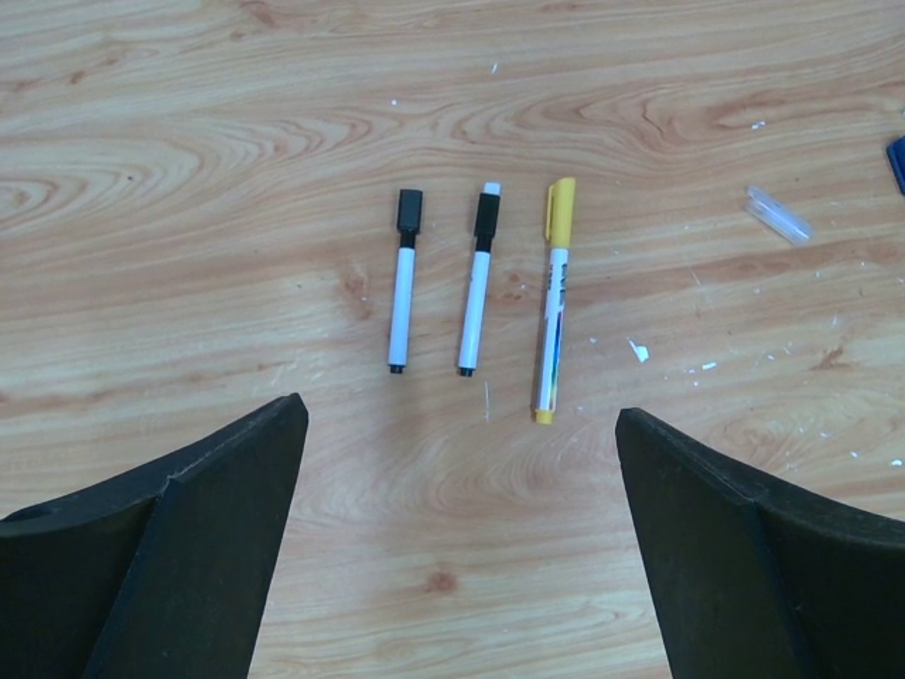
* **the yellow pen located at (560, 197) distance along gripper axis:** 7.4 inches
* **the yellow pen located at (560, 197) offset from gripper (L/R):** right by 2.1 inches
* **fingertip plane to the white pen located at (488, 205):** 7.1 inches
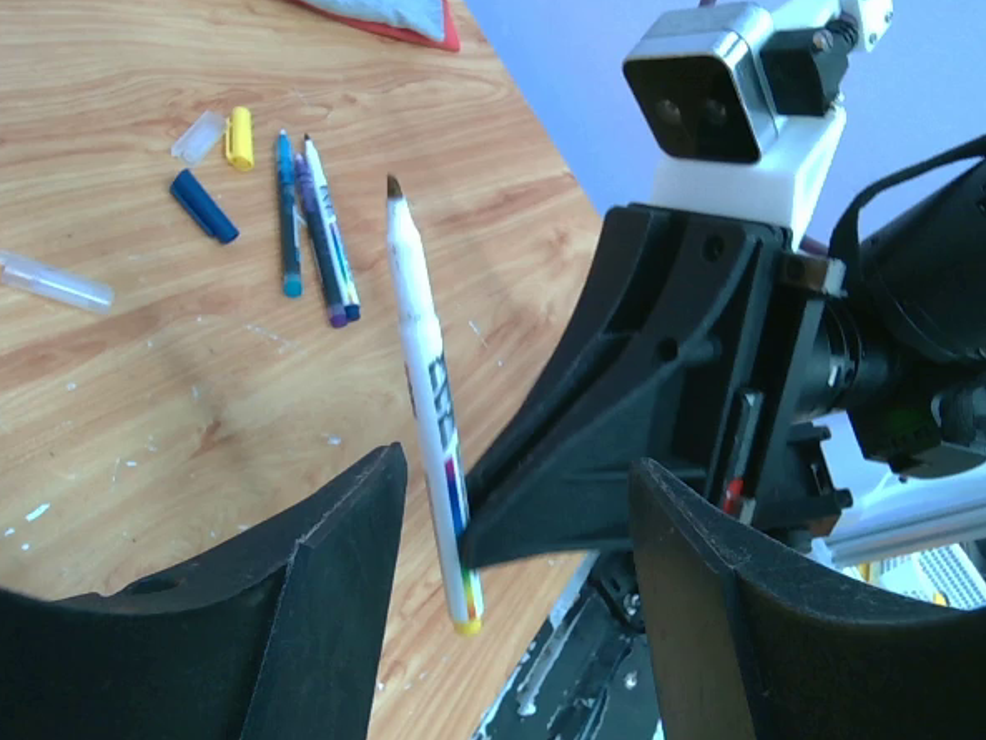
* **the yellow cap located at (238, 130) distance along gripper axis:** 10.7 inches
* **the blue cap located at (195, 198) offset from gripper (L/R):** left by 6.8 inches
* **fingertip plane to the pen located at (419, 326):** 0.9 inches
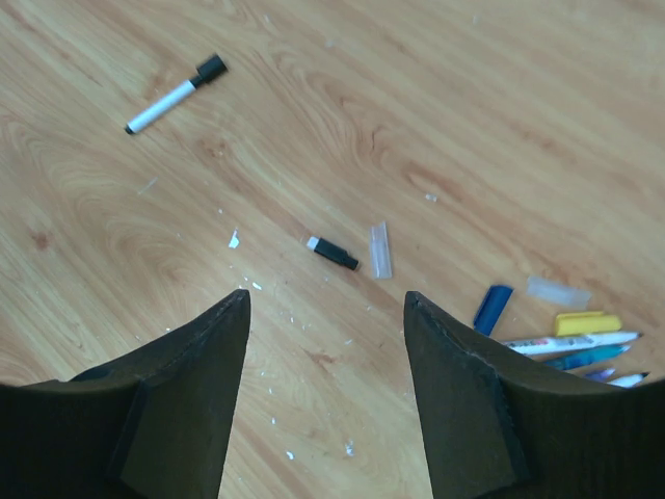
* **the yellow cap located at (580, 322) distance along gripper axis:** 2.3 inches
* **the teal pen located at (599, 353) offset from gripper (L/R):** right by 7.5 inches
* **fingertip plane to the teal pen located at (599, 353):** 1.6 inches
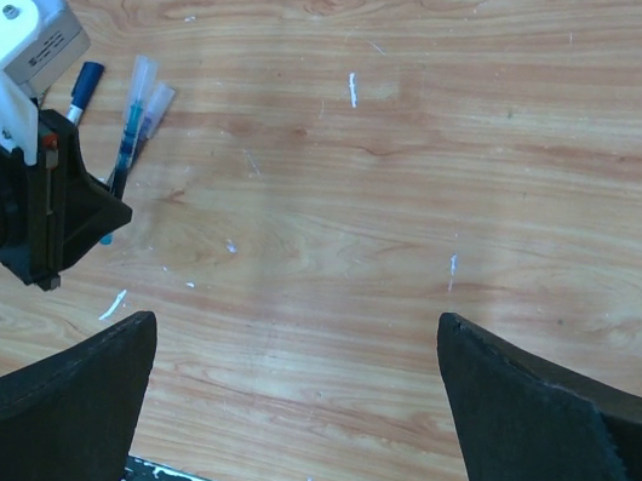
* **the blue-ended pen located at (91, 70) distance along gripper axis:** 11.7 inches
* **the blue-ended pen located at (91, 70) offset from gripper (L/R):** left by 6.7 inches
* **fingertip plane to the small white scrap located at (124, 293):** 5.6 inches
